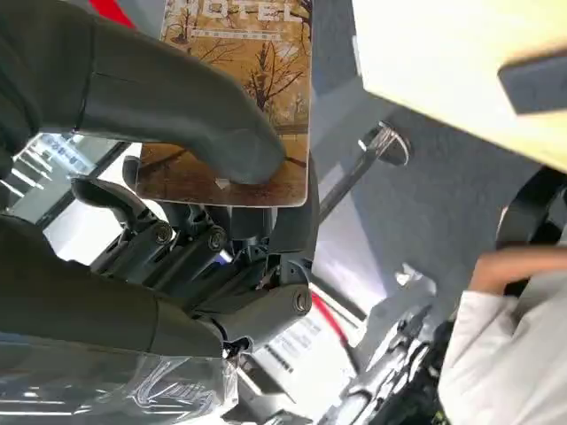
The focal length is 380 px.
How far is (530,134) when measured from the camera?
0.401m

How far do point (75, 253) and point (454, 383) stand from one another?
3130 millimetres

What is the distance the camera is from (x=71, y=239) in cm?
309.0

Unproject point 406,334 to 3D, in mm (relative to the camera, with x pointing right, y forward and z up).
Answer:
(557, 1748, -555)

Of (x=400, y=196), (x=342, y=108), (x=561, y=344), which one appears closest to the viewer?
(x=561, y=344)

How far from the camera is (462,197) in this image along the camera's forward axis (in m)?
2.084

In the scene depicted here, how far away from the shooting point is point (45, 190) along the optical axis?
3357 mm

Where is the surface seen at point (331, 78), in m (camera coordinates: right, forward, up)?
(0.254, 2.043, 0.712)

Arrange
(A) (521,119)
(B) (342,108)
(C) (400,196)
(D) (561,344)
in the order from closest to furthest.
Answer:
(A) (521,119), (D) (561,344), (B) (342,108), (C) (400,196)

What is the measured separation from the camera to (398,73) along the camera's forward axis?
0.467 metres

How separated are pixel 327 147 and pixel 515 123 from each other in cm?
105.8

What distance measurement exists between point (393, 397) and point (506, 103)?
66.01 inches

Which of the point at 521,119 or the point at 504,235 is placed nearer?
the point at 521,119

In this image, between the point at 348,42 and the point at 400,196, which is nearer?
the point at 348,42

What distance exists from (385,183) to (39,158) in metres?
2.894

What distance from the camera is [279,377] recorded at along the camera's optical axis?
7.066 meters

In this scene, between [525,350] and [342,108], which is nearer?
[525,350]

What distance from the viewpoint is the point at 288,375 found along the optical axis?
7056 millimetres

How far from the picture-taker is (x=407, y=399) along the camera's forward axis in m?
1.700

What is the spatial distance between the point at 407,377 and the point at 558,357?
1131 millimetres

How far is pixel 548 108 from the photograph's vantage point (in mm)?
345

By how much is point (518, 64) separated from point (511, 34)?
0.027 meters

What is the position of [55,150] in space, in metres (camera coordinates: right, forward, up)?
(-1.996, 3.300, 0.539)
